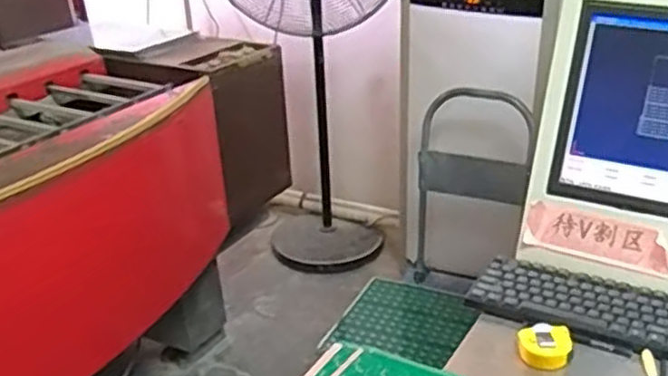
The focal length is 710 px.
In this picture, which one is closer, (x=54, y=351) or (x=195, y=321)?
(x=54, y=351)

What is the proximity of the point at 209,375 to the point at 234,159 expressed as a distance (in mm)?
656

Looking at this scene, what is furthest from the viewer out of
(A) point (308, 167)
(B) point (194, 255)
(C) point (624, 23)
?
(A) point (308, 167)

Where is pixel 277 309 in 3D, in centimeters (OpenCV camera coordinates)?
(-19.0, 41.7, 244.8)

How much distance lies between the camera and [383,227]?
110.08 inches

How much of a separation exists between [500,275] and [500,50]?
1.247 metres

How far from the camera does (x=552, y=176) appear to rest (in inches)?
39.16

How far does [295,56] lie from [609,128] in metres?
1.688

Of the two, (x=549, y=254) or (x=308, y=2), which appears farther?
(x=308, y=2)

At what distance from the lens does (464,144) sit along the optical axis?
212.3 centimetres

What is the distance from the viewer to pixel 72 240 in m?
1.393

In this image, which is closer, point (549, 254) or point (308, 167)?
point (549, 254)

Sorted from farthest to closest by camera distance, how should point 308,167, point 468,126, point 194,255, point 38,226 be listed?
point 308,167 → point 468,126 → point 194,255 → point 38,226

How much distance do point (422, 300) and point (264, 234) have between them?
2.947 ft

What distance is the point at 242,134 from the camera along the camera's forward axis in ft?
6.635

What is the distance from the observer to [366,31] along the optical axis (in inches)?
94.71

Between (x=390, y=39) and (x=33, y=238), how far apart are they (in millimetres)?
1420

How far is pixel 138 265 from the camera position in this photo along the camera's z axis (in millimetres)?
1583

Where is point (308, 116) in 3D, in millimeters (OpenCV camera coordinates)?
(-88, -259, 2680)

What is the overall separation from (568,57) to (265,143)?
1209 millimetres

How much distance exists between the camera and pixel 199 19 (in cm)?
276.4

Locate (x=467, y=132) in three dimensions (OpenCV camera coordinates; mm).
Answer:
(397, -163, 2112)

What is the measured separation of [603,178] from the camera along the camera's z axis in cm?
96.4
